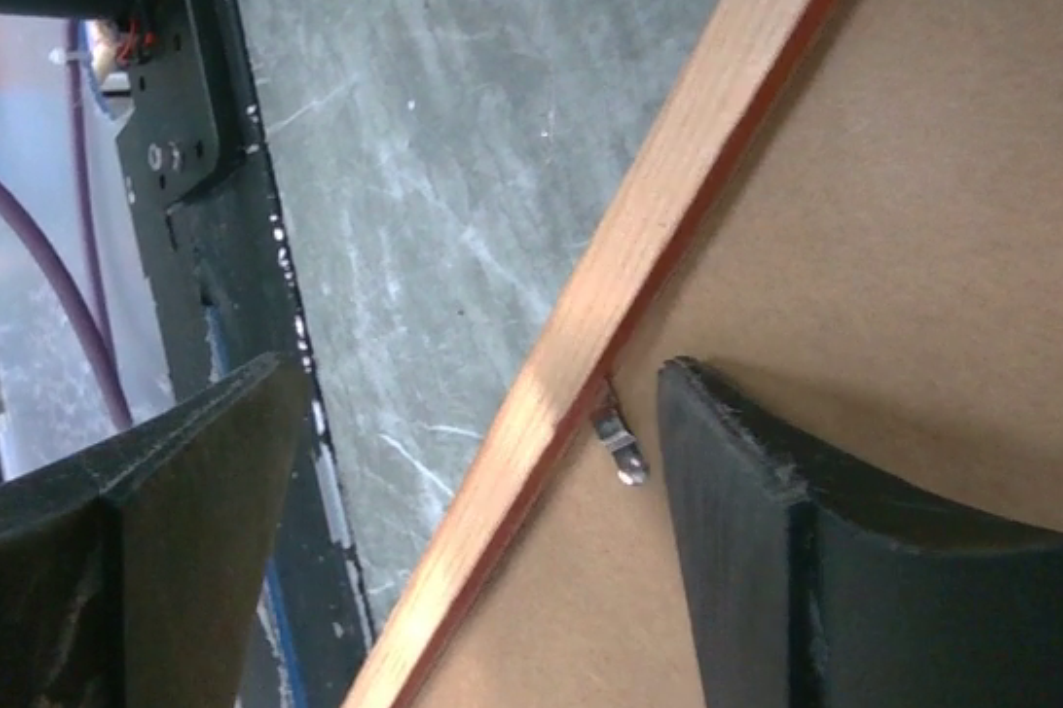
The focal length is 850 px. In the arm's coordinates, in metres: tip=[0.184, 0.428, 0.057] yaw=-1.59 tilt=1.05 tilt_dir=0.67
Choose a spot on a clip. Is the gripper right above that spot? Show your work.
Clip: pixel (618, 444)
Going straight down, the gripper lands at: (565, 355)
Error right in the image ≈ 0.006 m
Error up in the image ≈ -0.018 m
Image right, in the arm's axes = (cos(yaw), sin(yaw)) = (cos(-1.59), sin(-1.59)) = (-0.019, -1.000)
Image up, in the arm's axes = (-sin(yaw), cos(yaw)) = (1.000, -0.019)
Move = error right × image right + error up × image up = 0.006 × (-0.019, -1.000) + (-0.018) × (1.000, -0.019) = (-0.018, -0.006) m
Goal = tip + move = (0.184, 0.428) + (-0.018, -0.006) = (0.166, 0.422) m
Distance to move = √((-0.018)² + (-0.006)²) = 0.019 m
Lined up (within 0.02 m)? 0.019 < 0.02, so yes
